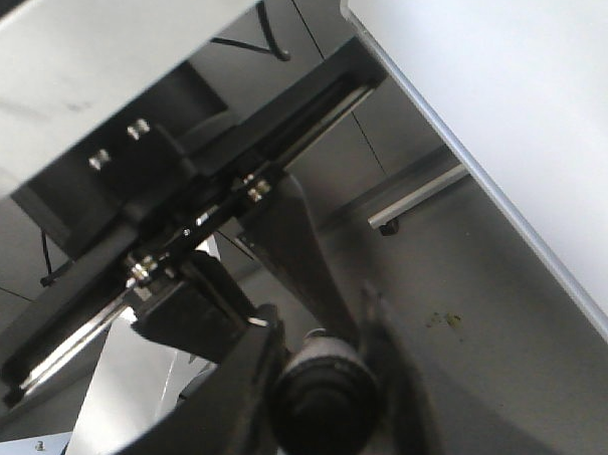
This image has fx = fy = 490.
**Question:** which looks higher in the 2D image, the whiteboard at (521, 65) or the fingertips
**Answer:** the whiteboard at (521, 65)

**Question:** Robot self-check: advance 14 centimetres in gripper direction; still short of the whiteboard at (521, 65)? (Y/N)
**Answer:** Y

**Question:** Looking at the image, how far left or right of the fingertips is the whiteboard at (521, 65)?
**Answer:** 17.4 centimetres to the right

